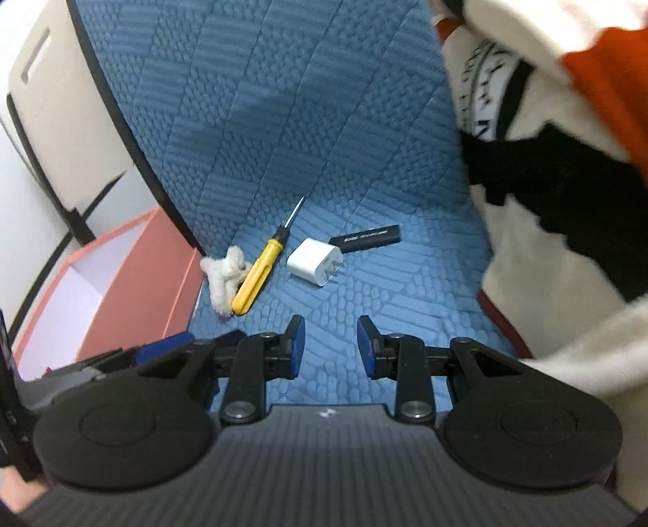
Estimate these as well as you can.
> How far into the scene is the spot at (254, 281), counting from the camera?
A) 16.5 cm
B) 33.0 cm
B)
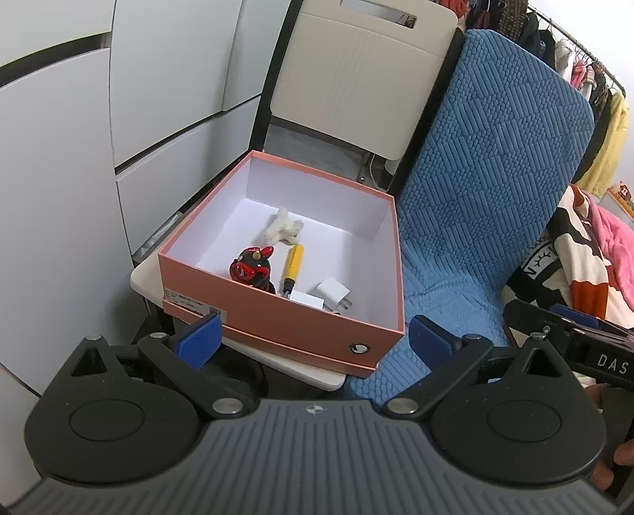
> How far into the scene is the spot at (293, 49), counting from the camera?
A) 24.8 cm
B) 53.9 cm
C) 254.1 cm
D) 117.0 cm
B)
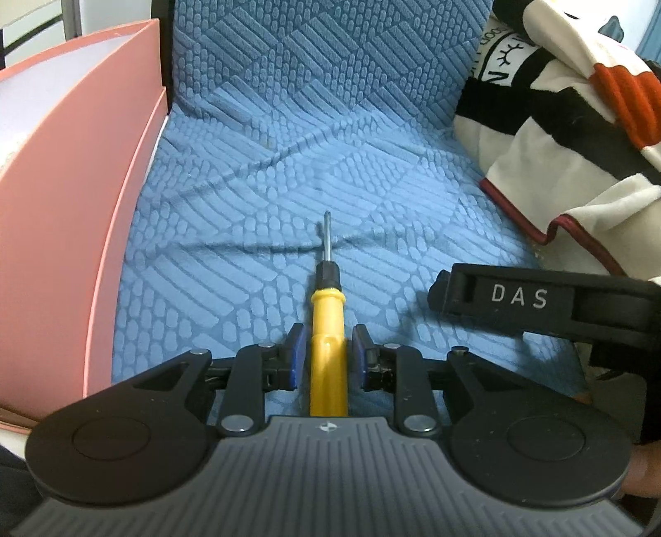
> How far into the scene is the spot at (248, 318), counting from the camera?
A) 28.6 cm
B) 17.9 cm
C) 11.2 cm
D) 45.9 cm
B)
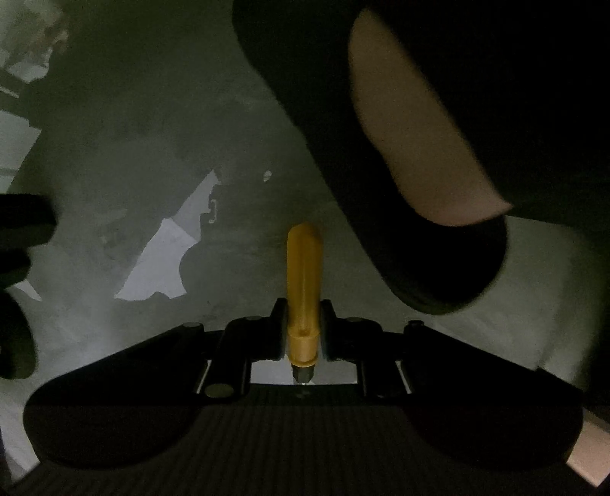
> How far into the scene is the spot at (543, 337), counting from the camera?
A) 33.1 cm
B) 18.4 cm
B)
